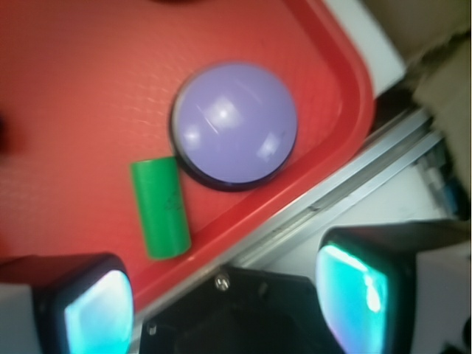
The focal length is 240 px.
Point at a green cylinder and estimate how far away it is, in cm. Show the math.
Pixel: (156, 184)
Endpoints: (152, 159), (170, 257)
Apparent size = √((170 − 152)² + (257 − 159)²) = 100 px
Real size ≈ 6.3 cm
Distance from the camera = focal length × real size ÷ apparent size = 240 × 6.3 ÷ 100 = 15.1 cm
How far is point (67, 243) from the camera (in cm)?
17.4
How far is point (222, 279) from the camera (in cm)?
16.1
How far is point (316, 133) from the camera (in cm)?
17.9
